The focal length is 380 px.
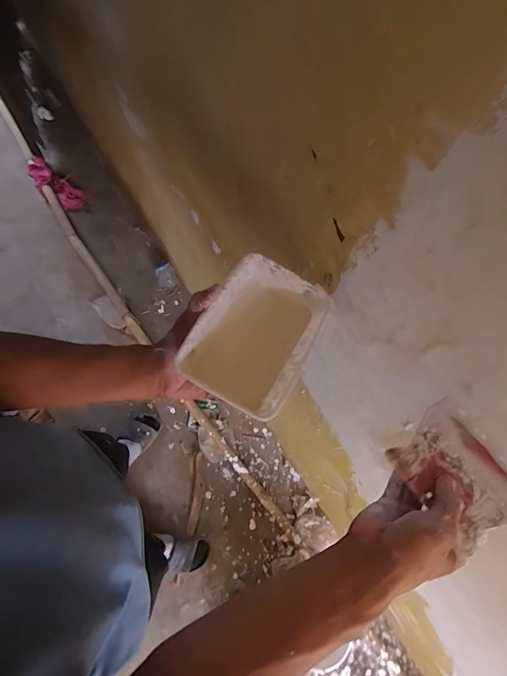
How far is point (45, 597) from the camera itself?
0.28 meters

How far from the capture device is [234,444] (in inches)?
52.74

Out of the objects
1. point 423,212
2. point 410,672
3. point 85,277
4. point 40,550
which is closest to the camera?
point 40,550

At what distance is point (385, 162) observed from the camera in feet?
1.14

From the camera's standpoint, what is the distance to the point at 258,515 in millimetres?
1257

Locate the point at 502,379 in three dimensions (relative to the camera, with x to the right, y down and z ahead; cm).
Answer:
(22.2, 3.7, 34.2)

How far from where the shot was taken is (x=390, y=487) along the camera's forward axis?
38.1 cm

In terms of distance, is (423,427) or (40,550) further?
(423,427)

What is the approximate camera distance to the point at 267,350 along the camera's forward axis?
1.632 feet

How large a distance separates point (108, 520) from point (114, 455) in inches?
11.10

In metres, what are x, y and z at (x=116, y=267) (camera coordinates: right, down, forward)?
(-0.574, -0.295, 1.595)

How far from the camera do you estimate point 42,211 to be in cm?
152.0

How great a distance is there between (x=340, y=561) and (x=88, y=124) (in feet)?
5.11

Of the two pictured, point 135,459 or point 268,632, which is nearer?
point 268,632

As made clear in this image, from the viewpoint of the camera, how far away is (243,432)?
135.5cm

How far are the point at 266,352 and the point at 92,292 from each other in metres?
1.18

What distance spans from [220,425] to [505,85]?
122.4 cm

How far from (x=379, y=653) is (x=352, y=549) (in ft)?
3.75

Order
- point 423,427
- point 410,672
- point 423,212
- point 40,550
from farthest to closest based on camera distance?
point 410,672, point 423,427, point 423,212, point 40,550

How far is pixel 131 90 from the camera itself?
1204 mm

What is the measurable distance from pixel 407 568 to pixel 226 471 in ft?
3.41

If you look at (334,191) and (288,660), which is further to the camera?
(334,191)

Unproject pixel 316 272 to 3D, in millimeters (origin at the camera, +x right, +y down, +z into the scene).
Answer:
(89, -94, 546)
